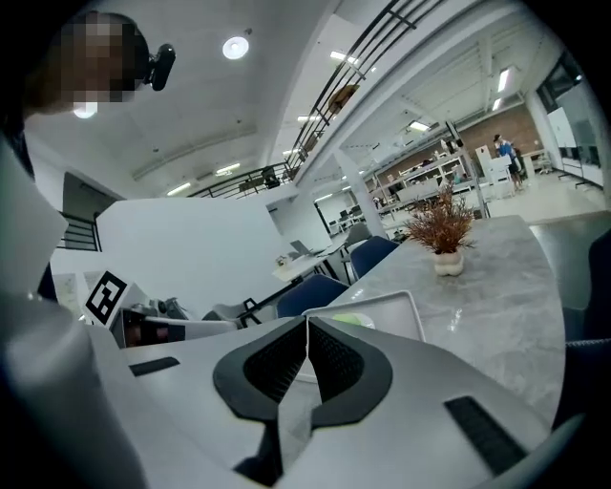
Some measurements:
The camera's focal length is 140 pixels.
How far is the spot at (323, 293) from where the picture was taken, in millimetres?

Maybe 690mm.

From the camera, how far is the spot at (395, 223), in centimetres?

The camera is 269.3cm from the spot at (395, 223).

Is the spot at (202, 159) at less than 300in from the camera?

yes

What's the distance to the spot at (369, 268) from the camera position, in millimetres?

Approximately 747mm.

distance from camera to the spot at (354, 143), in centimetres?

Looks like 332.1cm.

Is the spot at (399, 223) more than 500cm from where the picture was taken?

no

